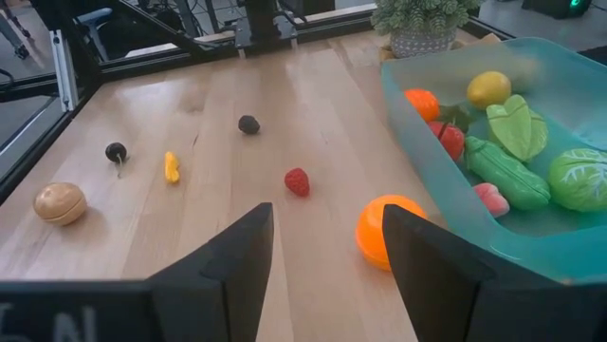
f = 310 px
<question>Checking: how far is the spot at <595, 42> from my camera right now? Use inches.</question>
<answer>93.7 in or so.</answer>
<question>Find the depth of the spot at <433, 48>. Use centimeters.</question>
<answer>43.4 cm, roughly.</answer>
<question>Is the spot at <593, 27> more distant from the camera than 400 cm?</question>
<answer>no</answer>
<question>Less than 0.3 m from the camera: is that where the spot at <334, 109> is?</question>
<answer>no</answer>
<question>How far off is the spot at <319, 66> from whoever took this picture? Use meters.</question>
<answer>0.540 m from the camera.</answer>
